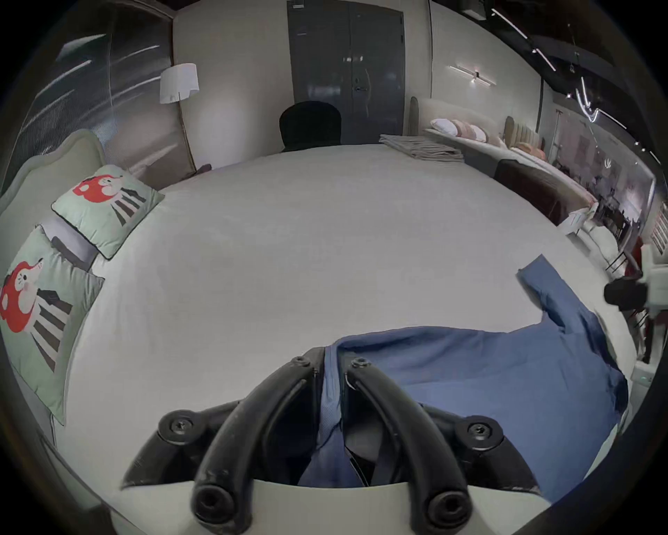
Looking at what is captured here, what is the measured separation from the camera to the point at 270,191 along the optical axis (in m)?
0.498

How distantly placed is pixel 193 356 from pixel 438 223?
1.520ft

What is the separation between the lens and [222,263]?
0.302m

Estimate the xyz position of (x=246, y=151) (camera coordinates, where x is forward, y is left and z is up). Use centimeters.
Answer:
(192.8, 103.3, 135.7)

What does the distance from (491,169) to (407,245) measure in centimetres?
178.1

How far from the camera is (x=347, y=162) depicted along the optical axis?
2.146 feet

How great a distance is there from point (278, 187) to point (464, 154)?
6.585ft

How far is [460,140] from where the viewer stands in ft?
5.005

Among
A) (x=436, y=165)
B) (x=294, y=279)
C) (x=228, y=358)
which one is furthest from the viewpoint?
(x=436, y=165)

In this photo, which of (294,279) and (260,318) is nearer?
(260,318)

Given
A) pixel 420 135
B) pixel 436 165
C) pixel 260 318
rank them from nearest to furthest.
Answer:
pixel 260 318
pixel 436 165
pixel 420 135

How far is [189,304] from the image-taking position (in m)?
0.242

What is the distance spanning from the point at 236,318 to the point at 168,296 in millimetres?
156

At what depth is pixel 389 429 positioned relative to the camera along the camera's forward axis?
51 millimetres

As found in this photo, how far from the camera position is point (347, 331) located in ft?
0.696

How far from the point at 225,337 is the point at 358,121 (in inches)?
107.36

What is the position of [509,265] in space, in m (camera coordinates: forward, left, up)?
(0.268, -0.318, 0.003)

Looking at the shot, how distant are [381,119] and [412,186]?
2403mm

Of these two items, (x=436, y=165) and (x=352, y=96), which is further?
(x=352, y=96)

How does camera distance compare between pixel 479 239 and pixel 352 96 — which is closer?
pixel 479 239

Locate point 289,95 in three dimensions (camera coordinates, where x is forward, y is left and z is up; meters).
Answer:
(1.650, 0.509, 1.935)

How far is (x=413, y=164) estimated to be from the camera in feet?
2.105

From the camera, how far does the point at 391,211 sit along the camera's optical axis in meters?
0.389
